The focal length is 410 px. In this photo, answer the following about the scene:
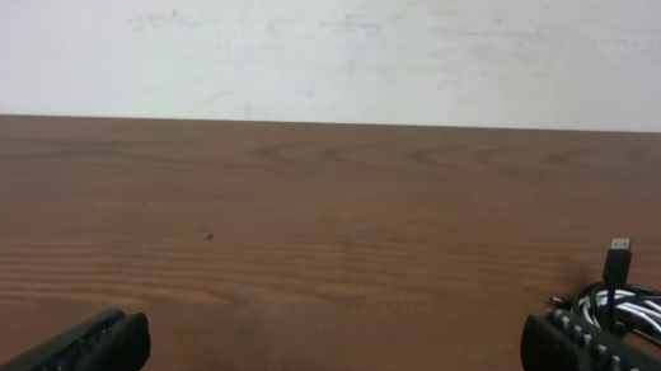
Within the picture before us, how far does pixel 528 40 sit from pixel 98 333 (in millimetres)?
647

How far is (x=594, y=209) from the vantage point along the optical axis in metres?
0.463

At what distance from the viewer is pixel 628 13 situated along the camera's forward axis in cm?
57.5

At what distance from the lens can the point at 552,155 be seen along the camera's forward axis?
1.890 ft

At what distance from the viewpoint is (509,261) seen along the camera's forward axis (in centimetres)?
37.7

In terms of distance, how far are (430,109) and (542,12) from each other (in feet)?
0.658

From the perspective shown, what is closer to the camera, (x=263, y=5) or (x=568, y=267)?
(x=568, y=267)

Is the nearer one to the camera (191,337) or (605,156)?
(191,337)

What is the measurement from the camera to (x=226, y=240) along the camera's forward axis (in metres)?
0.380

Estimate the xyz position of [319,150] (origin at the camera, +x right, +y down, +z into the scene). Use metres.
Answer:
(-0.014, -0.046, 0.546)

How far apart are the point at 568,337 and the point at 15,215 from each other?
468mm

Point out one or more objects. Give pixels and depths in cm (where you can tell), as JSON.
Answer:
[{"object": "cables", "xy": [660, 318]}, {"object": "white wall", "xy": [336, 34], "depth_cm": 56.4}]

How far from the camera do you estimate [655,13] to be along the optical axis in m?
0.578

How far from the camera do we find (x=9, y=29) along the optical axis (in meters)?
0.535

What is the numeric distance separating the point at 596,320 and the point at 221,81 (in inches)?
20.35

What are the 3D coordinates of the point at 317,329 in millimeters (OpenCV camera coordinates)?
(-10, 105, 301)

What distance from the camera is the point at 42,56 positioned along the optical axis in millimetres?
554

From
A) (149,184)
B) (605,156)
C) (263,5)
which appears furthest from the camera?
(605,156)
